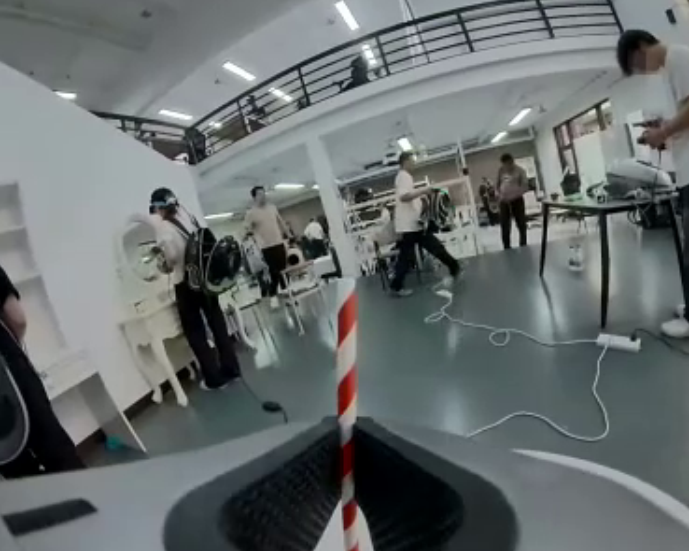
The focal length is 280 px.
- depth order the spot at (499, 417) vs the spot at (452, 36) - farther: The spot at (452, 36).
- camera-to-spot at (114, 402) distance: 4.6 ft.
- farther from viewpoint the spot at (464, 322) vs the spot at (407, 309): The spot at (407, 309).
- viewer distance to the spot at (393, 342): 7.0 ft.
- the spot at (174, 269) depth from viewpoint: 6.6 ft.
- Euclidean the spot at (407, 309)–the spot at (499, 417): 5.5 ft.
